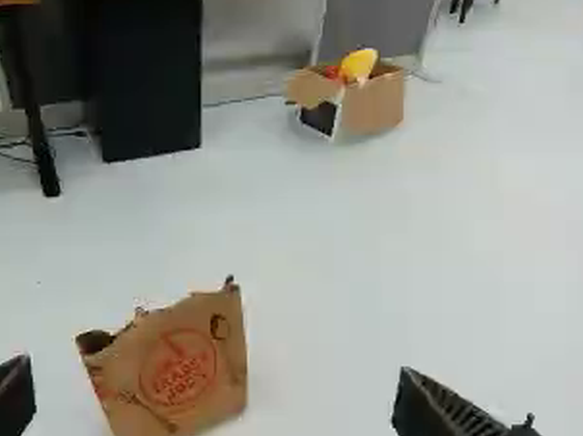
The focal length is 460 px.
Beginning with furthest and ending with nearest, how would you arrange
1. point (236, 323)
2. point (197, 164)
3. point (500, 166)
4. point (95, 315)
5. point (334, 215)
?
point (500, 166) → point (197, 164) → point (334, 215) → point (95, 315) → point (236, 323)

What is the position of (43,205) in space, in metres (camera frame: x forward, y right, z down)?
(1.577, -0.905, -0.053)

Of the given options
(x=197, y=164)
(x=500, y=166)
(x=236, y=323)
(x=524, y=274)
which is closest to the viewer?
(x=236, y=323)

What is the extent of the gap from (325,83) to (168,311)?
60.04 inches

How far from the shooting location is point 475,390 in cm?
116.0

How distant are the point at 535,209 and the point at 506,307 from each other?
24.87 inches

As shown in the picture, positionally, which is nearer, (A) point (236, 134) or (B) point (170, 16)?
(B) point (170, 16)

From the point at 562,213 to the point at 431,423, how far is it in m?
1.99

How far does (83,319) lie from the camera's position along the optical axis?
46.03 inches

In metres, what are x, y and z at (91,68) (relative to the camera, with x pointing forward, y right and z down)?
(1.703, -0.755, -0.565)

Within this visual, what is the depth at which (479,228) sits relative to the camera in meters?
1.76

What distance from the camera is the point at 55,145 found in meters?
1.94

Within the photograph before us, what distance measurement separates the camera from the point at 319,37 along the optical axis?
259.0 centimetres

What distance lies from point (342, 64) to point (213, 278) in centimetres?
128.6

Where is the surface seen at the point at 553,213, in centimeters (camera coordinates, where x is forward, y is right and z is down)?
(189.8, 94.2, -0.8)

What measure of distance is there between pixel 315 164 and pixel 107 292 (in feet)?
3.52

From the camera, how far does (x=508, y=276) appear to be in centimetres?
154.6

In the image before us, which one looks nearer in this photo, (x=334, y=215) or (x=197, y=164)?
(x=334, y=215)

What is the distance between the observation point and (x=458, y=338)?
1.30m

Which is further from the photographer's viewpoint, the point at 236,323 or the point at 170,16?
the point at 170,16

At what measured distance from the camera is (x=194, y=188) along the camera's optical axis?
177.4cm

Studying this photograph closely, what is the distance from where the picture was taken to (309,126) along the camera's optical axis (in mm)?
2283

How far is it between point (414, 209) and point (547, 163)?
788mm
